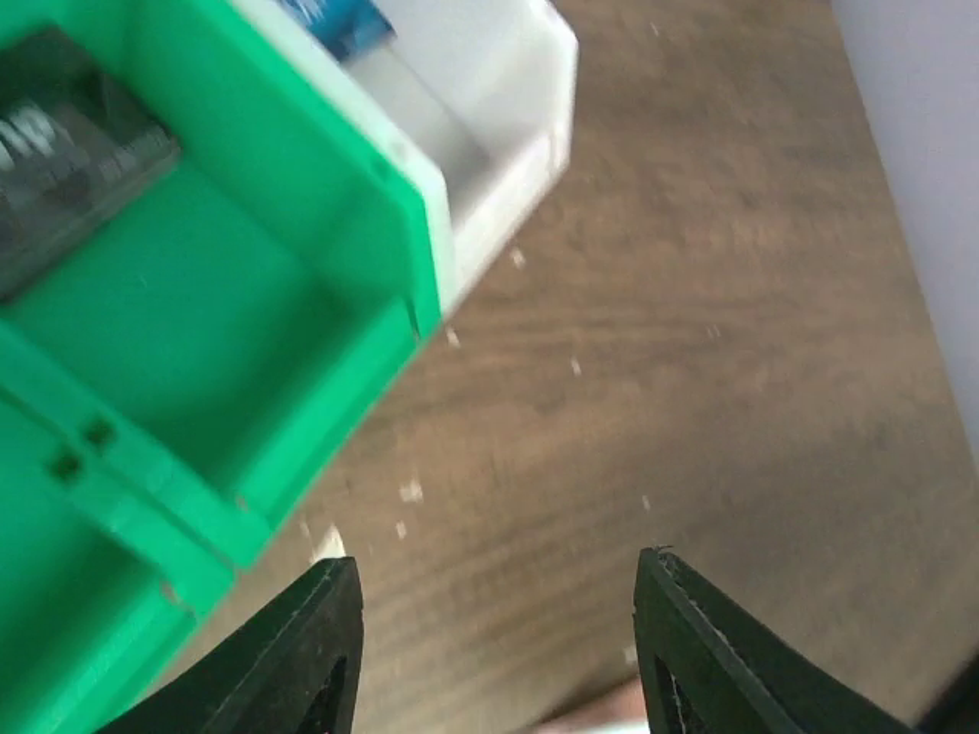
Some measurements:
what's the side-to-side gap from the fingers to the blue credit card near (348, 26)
Left: 6.8 centimetres
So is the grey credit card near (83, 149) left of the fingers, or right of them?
Left
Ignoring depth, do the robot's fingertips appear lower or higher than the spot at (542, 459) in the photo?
Lower
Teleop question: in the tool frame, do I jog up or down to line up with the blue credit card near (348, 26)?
Up
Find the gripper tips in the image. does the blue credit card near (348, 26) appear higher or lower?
Higher
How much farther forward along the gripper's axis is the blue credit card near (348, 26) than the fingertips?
23.7 centimetres
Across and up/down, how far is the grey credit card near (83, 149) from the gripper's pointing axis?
Left: 14.0 centimetres and up: 5.6 centimetres
